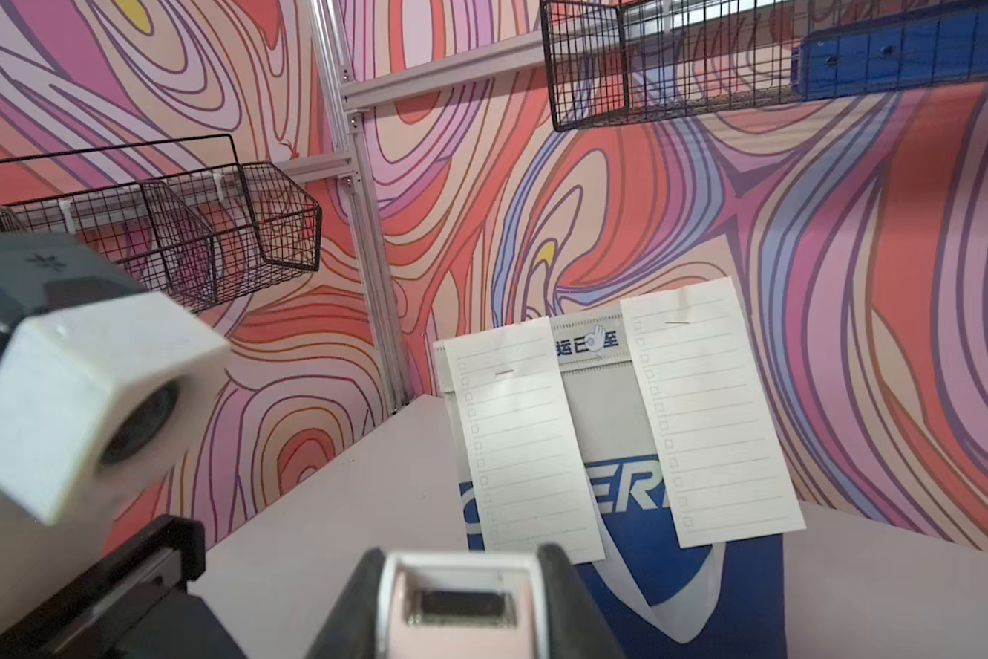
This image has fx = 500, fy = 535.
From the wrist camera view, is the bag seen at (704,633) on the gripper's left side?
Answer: no
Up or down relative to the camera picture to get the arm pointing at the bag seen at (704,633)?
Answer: Nudge it down.
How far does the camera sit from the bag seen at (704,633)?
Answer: Somewhere near 324 millimeters.
